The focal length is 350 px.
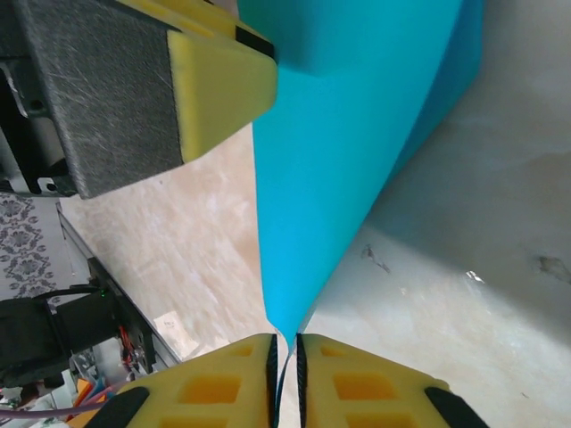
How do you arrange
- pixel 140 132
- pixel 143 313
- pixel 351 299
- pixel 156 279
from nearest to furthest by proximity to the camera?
pixel 140 132 → pixel 351 299 → pixel 156 279 → pixel 143 313

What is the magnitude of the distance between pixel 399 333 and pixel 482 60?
91mm

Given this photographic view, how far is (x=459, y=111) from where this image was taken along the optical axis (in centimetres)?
9.3

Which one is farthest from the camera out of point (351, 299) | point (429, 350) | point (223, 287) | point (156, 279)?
point (156, 279)

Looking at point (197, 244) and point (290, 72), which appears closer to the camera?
point (290, 72)

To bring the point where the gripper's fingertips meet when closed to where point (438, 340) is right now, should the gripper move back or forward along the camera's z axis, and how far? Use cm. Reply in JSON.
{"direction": "forward", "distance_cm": 2.2}

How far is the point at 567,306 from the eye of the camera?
0.086m

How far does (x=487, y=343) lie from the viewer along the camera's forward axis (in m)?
0.104

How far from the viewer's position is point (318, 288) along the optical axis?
5.97 inches

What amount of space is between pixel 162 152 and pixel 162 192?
0.166 meters

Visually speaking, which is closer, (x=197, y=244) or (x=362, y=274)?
(x=362, y=274)

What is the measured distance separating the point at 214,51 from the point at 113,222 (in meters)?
0.335

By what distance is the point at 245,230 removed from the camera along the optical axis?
0.610 ft

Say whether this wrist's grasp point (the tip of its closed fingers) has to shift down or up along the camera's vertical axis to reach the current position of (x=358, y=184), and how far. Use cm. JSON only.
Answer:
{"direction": "up", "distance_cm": 4.7}

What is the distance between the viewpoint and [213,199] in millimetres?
203

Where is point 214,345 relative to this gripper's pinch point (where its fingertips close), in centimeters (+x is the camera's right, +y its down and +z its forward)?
(-5.3, 5.9, 16.6)

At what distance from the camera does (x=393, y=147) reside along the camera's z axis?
10.7cm

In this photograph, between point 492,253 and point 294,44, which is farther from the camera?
point 294,44

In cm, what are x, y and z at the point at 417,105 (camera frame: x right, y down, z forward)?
(3.7, -3.2, 9.8)

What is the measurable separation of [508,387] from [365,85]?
10.0 centimetres

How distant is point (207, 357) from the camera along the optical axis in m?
0.076

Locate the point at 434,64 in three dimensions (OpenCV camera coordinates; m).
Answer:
(0.039, -0.040, 0.091)

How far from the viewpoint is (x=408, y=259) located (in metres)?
0.116

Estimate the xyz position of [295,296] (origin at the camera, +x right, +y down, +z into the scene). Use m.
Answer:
(0.005, 0.036, 0.163)

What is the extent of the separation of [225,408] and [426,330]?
8.4 cm

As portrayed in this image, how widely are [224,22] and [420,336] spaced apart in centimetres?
13.3

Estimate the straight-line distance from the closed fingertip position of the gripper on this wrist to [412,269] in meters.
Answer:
0.051
